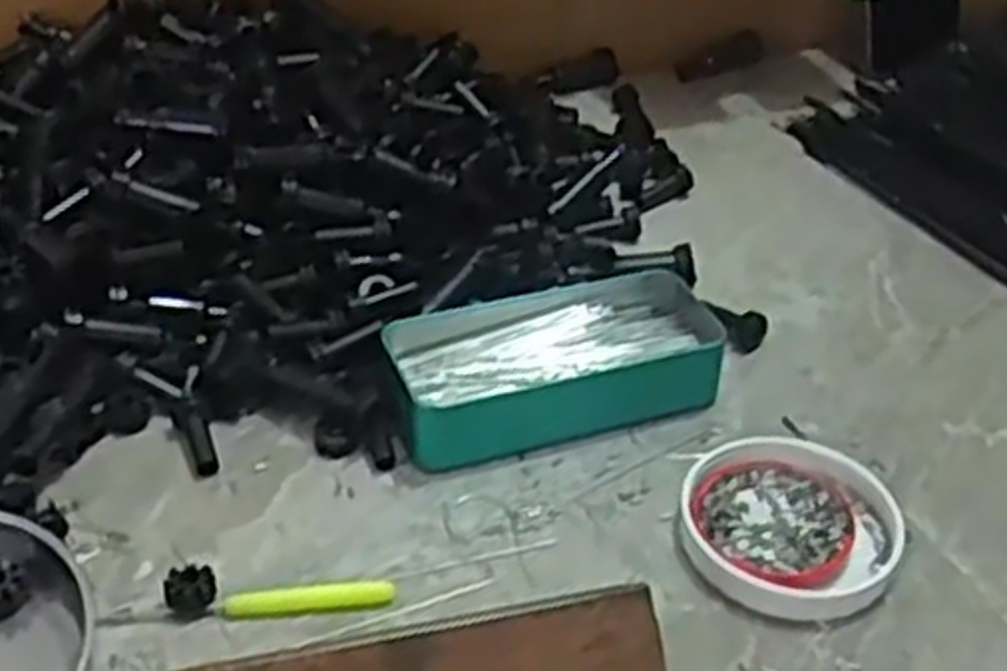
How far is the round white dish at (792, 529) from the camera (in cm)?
52.7
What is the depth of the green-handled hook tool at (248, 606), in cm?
48.6
